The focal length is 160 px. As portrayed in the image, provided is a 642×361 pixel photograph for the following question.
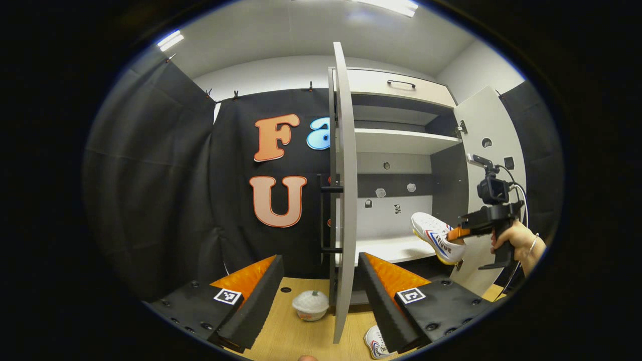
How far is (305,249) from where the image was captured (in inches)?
34.12

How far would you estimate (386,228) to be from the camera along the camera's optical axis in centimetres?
69.5

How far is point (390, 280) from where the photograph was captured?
89mm

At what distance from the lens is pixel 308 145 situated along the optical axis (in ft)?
2.914

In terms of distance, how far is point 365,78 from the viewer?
477 millimetres

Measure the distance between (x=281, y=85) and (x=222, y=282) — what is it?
1.519 metres

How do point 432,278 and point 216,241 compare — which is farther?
point 216,241

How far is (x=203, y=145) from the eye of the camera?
845mm

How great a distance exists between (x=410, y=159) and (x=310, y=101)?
72.1 centimetres

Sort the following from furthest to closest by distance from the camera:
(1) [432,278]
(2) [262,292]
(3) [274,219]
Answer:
(3) [274,219], (1) [432,278], (2) [262,292]

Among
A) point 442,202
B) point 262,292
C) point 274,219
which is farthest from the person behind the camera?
point 274,219

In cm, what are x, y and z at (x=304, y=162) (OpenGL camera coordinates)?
(-8.8, 11.5, -88.1)

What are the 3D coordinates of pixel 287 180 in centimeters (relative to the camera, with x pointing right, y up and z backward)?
(-18.2, -0.2, -87.0)

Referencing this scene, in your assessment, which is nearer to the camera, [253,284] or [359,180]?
[253,284]

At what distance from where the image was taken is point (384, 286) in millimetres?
82

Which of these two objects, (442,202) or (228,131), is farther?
(228,131)

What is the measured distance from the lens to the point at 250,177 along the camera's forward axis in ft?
2.896

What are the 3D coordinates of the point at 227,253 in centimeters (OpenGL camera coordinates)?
(-58.6, -52.8, -79.3)

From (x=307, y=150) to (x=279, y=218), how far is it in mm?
467

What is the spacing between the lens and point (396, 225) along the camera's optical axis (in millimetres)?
694

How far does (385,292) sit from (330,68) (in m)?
0.720

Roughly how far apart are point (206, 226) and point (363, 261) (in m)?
0.990

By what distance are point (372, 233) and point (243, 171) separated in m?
0.808
